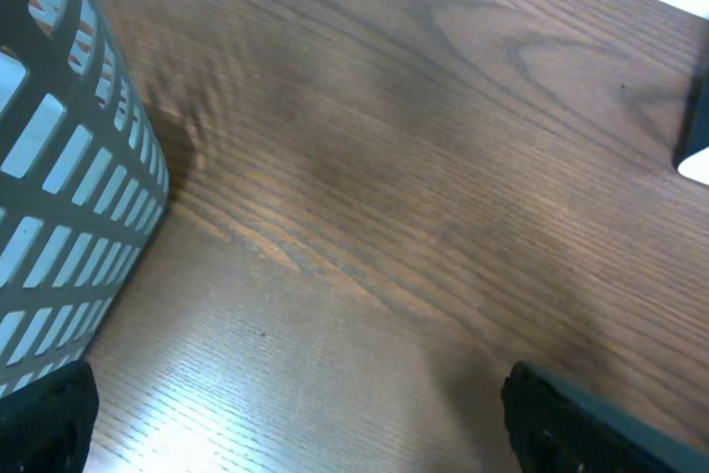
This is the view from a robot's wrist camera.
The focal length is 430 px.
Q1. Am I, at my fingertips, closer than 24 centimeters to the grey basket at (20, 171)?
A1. yep

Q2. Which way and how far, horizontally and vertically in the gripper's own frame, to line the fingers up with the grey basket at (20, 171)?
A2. left 8.0 centimeters and up 3.5 centimeters

